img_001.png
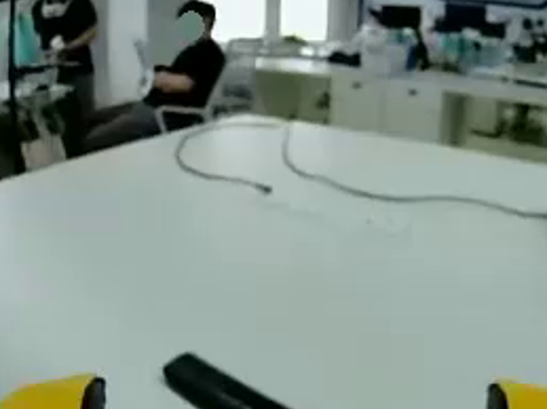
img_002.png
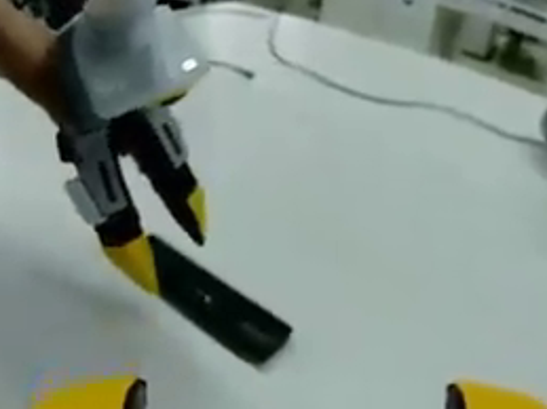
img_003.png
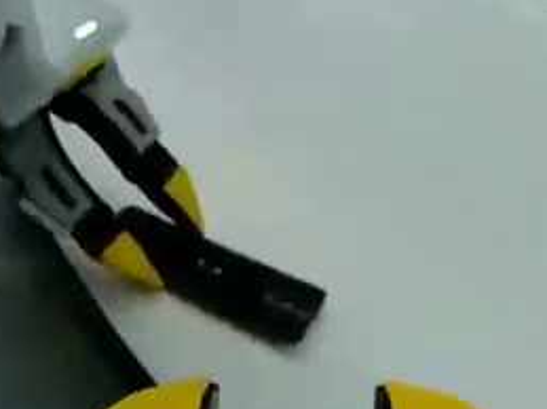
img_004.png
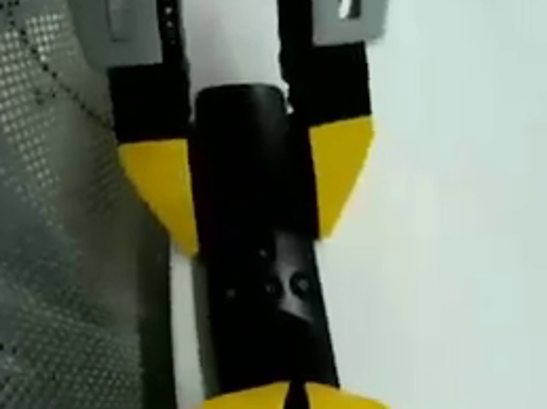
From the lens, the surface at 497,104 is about 0.2 meters away.
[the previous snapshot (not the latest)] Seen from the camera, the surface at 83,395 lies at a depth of 0.2 meters.
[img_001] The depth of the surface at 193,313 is 0.5 meters.
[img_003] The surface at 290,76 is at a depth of 0.4 meters.
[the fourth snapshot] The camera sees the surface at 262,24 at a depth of 0.2 meters.
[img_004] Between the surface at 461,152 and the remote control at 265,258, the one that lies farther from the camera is the surface at 461,152.
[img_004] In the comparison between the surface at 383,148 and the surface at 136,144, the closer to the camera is the surface at 136,144.
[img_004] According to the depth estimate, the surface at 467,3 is 0.2 meters from the camera.
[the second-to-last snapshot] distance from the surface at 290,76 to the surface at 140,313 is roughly 0.3 meters
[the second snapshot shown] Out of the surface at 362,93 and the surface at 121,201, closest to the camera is the surface at 121,201.
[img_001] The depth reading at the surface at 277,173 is 0.9 meters.
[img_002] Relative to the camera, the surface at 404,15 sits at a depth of 2.2 meters.
